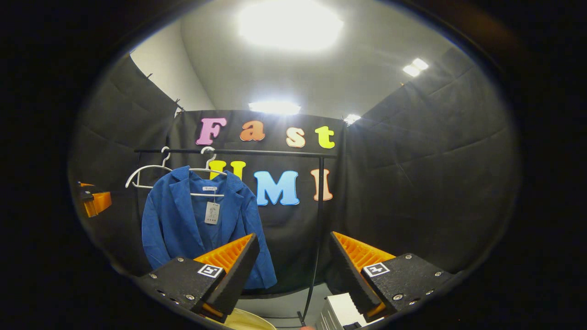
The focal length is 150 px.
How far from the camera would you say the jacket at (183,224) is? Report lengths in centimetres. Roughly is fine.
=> The camera is 32 cm from the jacket at (183,224).
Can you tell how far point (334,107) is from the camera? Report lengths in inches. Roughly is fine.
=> Roughly 113 in from the viewpoint.
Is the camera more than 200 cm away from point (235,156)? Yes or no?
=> No
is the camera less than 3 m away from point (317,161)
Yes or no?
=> Yes
